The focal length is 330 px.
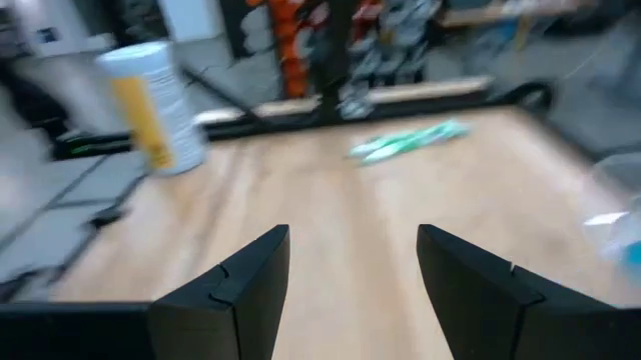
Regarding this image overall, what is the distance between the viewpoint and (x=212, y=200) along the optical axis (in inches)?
20.26

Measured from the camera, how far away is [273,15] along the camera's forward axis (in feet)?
7.776

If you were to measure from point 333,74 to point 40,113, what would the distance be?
615mm

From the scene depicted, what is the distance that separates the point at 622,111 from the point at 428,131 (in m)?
2.670

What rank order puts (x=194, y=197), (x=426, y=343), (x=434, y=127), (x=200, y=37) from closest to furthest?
(x=426, y=343), (x=194, y=197), (x=434, y=127), (x=200, y=37)

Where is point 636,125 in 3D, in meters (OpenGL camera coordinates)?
(2.117, 0.372, -2.135)

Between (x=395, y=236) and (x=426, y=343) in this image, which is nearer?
(x=426, y=343)

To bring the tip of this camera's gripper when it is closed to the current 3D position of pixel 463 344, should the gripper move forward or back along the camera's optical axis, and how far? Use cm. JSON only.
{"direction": "back", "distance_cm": 3.1}

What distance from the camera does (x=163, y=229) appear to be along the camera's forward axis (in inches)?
18.49

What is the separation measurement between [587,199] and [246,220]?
451 millimetres

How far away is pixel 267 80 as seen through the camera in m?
2.736

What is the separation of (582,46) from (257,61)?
138.04 inches

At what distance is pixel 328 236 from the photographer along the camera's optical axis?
414mm

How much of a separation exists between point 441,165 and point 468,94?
273mm

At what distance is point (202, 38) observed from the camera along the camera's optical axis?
523.5 centimetres

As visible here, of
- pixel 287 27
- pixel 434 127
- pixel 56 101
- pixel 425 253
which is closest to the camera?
pixel 425 253

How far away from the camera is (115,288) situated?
0.385 m

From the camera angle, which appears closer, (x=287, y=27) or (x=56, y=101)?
(x=56, y=101)

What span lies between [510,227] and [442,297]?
35.4 cm

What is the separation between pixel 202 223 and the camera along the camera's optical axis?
18.47 inches

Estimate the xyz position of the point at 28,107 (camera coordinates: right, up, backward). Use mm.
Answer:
(-598, 149, -646)

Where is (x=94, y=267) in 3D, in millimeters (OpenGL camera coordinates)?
(-301, -115, -420)

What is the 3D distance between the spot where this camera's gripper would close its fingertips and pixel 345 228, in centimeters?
31.7

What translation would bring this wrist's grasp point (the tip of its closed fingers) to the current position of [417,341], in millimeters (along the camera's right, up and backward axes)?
(75, -126, -177)

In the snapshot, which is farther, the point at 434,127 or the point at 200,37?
the point at 200,37

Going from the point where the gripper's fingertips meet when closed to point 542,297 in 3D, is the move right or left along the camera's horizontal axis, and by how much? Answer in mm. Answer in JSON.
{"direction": "right", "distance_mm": 30}

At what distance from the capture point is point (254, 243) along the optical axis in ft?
0.287
